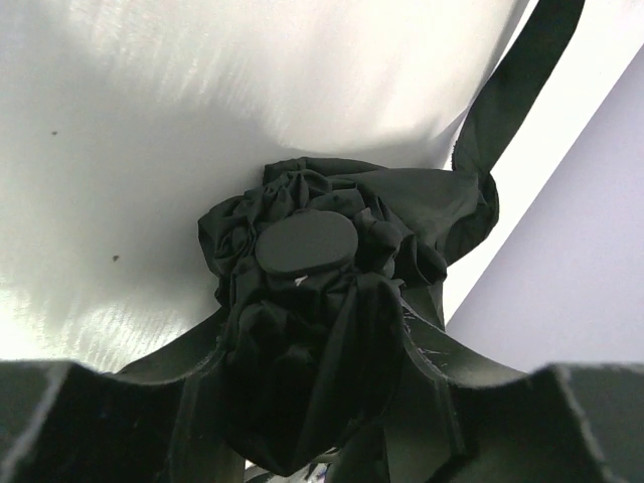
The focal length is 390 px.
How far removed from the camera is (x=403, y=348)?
9.0cm

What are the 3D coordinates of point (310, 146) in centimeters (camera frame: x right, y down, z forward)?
(-0.5, -3.3, 13.1)

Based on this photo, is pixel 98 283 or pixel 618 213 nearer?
pixel 98 283

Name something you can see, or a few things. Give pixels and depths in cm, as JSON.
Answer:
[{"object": "umbrella", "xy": [307, 312], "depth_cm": 9.5}]

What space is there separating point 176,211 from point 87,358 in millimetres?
51

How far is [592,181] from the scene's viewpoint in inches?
26.15

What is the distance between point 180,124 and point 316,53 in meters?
0.044

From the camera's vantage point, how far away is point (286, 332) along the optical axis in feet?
0.306

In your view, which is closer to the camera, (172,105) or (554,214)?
(172,105)

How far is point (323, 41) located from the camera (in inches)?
4.26

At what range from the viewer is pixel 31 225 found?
79 millimetres

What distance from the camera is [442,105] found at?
0.185 m

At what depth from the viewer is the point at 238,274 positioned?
0.326 ft

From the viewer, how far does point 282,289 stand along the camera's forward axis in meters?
0.095

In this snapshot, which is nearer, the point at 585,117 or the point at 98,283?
the point at 98,283

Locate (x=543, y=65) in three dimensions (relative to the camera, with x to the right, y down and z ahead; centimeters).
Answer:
(11.2, -9.2, 20.0)

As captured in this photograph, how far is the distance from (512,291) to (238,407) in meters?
0.738

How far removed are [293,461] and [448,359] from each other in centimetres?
4.5
